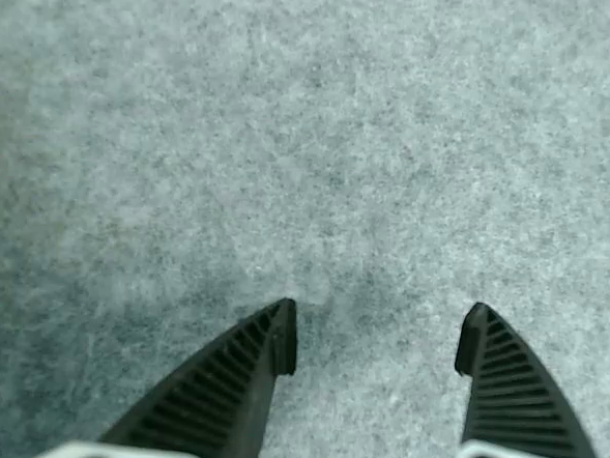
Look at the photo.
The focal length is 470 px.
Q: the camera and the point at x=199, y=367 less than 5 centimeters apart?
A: nope
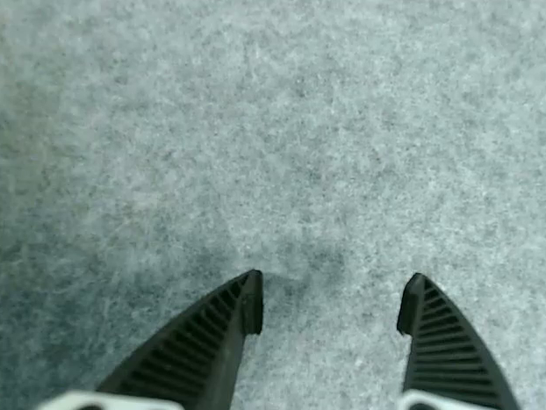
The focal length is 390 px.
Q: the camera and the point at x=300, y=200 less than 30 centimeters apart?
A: yep
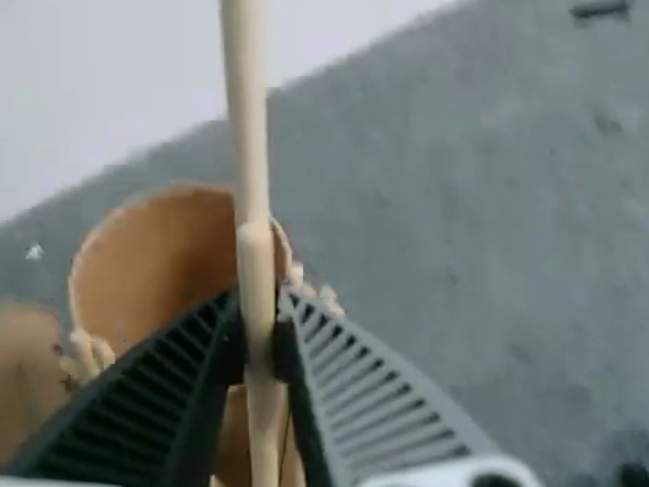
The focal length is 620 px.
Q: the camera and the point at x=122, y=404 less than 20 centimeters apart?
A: yep
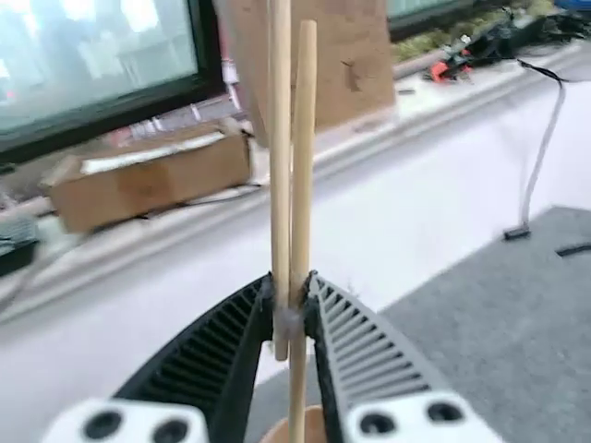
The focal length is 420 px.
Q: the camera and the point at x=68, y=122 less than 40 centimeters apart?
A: nope
